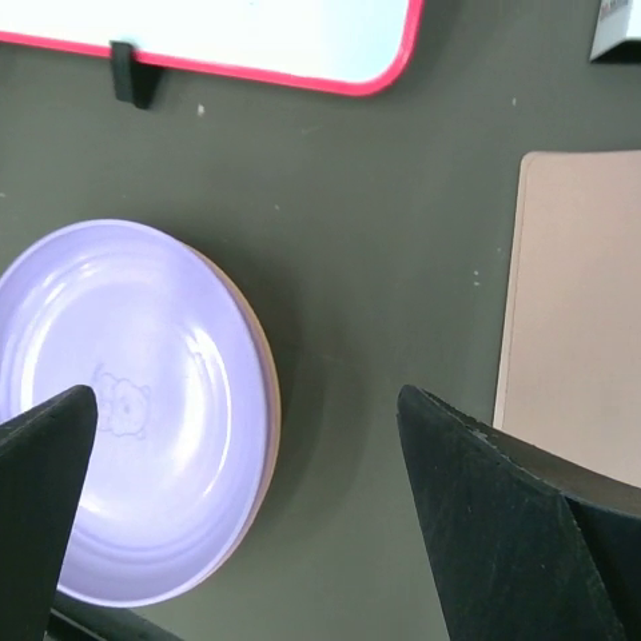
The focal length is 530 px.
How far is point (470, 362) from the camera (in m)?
0.25
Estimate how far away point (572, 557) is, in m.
0.07
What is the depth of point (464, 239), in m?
0.25
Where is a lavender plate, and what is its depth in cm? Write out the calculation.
Pixel: (108, 306)
Opposite edges: (29, 248), (219, 562)
Apparent size = sqrt((219 - 29)**2 + (562 - 248)**2) = 367 px
Actual size ~ 19.4 cm
Depth = focal length * actual size / apparent size = 530 * 19.4 / 367 = 28.0 cm
